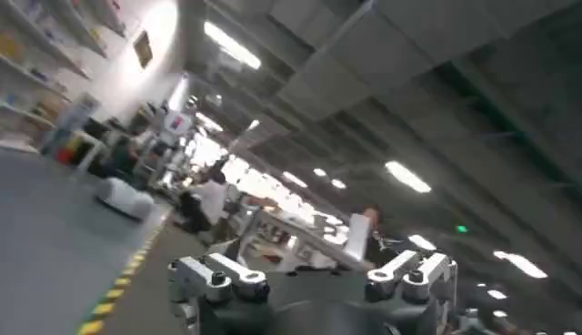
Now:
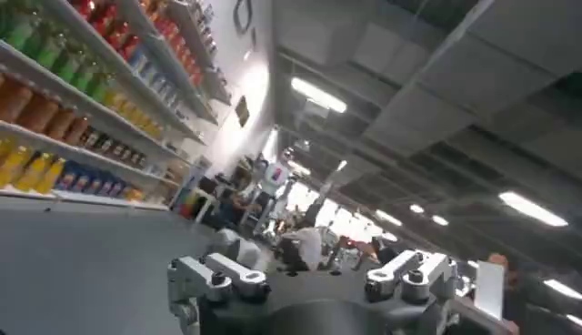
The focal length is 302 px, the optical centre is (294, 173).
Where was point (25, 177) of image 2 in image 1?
out of view
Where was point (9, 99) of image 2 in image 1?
out of view
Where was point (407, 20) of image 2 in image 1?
out of view
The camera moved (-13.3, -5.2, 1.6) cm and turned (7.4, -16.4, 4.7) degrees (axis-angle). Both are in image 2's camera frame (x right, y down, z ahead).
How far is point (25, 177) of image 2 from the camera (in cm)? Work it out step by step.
Match in image 1: out of view, so can't triangulate
Depth by eye ≈ 164.5 cm
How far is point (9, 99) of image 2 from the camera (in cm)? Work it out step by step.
Match in image 1: out of view, so can't triangulate
Depth by eye ≈ 134.2 cm
